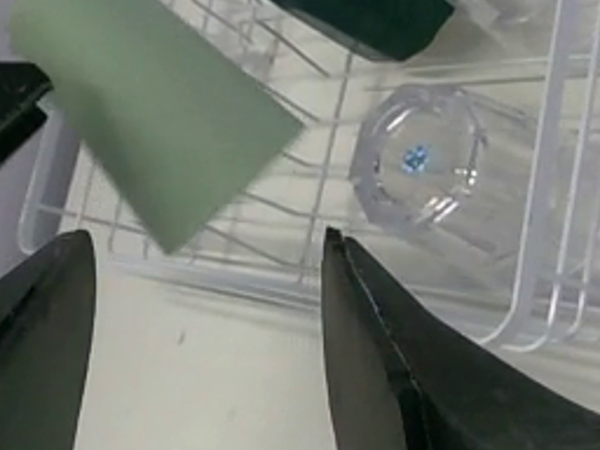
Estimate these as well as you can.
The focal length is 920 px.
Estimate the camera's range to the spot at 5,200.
around 32.8 inches
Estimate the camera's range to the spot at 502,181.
around 14.6 inches
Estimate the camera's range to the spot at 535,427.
around 3.0 inches
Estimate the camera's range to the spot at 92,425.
around 28.0 inches
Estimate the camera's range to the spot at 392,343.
around 3.9 inches
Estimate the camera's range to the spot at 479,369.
around 3.7 inches
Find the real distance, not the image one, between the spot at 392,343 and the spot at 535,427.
around 1.0 inches
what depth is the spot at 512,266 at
around 17.2 inches
